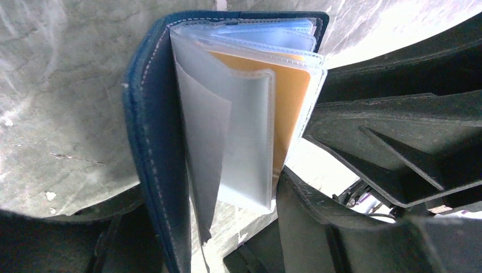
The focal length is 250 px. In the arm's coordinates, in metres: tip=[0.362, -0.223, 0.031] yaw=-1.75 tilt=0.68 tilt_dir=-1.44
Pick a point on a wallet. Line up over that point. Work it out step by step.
Wallet: at (226, 73)
Going straight down, the gripper lands at: (230, 166)
Offset right in the picture ≈ -0.011 m
Offset up in the picture ≈ 0.070 m
Picture right, in the arm's axes = (cos(yaw), sin(yaw)) = (cos(-1.75), sin(-1.75)) = (-0.178, -0.984)
Picture up, in the arm's axes = (-sin(yaw), cos(yaw)) = (0.984, -0.178)
Move = offset right × picture right + offset up × picture up = -0.011 × (-0.178, -0.984) + 0.070 × (0.984, -0.178) = (0.071, -0.002) m
Target = tip + move = (0.362, -0.223) + (0.071, -0.002) = (0.433, -0.225) m
Distance to move = √(0.071² + (-0.002)²) = 0.071 m
Lined up before the move (within 0.02 m)? 0.071 ≥ 0.02, so no
